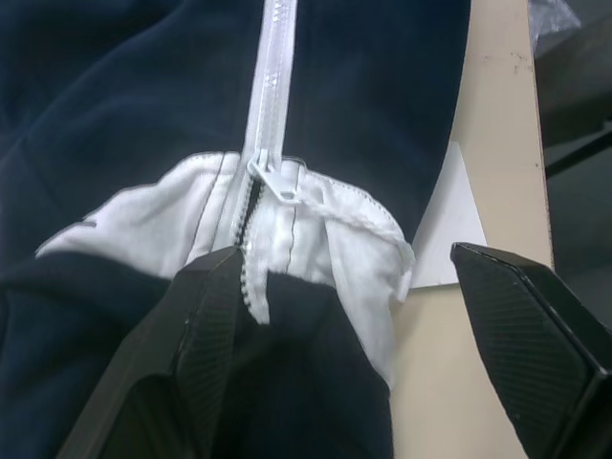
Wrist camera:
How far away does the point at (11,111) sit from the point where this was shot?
In this image, the depth of the point at (11,111) is roughly 15.1 centimetres.

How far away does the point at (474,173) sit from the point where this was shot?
In this image, the depth of the point at (474,173) is roughly 20.8 centimetres.

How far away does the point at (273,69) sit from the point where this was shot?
In this image, the depth of the point at (273,69) is roughly 15.4 centimetres.

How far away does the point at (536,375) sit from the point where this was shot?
In this image, the depth of the point at (536,375) is roughly 6.7 centimetres.

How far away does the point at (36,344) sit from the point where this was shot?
In this image, the depth of the point at (36,344) is roughly 10.2 centimetres.

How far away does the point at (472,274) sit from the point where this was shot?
In this image, the depth of the point at (472,274) is roughly 9.2 centimetres.

